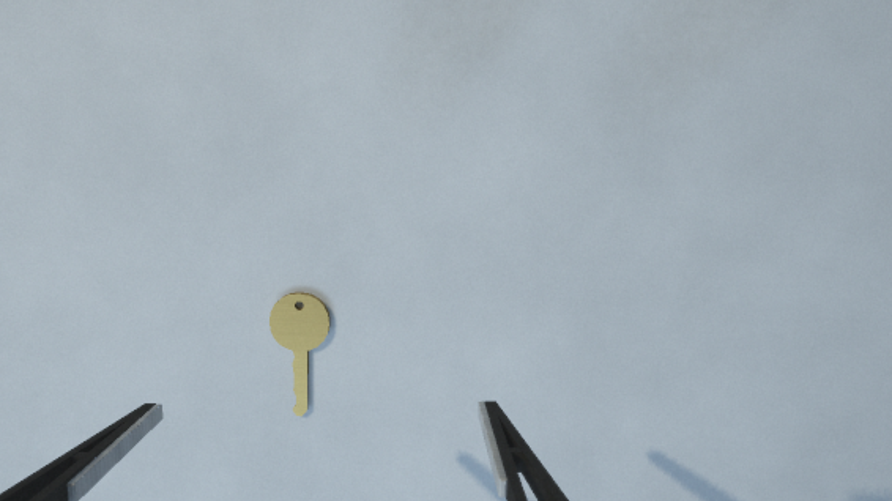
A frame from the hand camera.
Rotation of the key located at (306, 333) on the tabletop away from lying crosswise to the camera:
84°
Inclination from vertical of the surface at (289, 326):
90°
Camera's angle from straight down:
9°
